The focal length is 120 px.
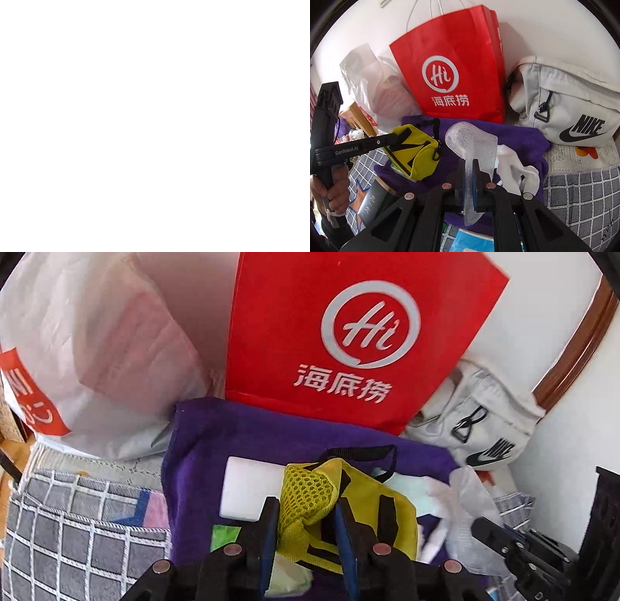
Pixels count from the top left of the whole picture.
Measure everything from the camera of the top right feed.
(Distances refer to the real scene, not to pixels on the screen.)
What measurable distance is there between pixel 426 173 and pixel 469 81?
17.8 cm

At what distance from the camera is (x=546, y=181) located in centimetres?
17.6

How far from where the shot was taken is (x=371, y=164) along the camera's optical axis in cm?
30.7

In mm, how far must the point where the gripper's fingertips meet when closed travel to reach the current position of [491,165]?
42

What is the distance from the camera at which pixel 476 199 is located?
0.220 ft

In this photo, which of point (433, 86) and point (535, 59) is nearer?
point (535, 59)

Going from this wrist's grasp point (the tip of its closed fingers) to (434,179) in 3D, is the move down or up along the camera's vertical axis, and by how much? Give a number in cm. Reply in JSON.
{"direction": "down", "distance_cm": 6.4}

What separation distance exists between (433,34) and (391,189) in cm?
29.2

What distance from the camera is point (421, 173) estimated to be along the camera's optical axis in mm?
161

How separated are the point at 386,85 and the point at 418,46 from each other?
16.9 cm

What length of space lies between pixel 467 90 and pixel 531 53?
7.80 inches

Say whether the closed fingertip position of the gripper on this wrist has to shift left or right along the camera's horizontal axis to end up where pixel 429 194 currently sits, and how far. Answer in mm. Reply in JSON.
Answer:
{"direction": "left", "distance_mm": 25}

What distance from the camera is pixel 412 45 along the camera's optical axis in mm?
176

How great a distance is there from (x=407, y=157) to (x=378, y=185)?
0.117 metres

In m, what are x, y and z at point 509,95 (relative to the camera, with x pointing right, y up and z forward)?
(0.097, 0.083, 0.254)

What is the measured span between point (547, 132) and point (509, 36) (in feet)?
0.793

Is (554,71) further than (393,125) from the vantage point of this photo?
No

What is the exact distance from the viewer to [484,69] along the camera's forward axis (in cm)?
18.7

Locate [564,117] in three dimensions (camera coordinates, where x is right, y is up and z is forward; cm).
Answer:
(18.6, 2.7, 17.1)

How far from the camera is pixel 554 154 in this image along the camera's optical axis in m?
0.208

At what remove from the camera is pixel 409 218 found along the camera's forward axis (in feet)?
0.149

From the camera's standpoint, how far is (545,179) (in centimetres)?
18.0

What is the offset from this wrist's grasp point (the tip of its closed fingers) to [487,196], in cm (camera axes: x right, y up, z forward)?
(1.2, -0.6, -5.9)

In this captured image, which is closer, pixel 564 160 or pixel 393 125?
pixel 564 160

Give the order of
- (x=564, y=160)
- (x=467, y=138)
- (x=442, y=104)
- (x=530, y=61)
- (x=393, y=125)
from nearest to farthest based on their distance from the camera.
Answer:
(x=467, y=138), (x=530, y=61), (x=564, y=160), (x=442, y=104), (x=393, y=125)

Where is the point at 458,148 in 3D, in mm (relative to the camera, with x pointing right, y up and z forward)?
(-11, -19, 134)

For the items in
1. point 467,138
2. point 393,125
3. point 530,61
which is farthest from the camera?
point 393,125
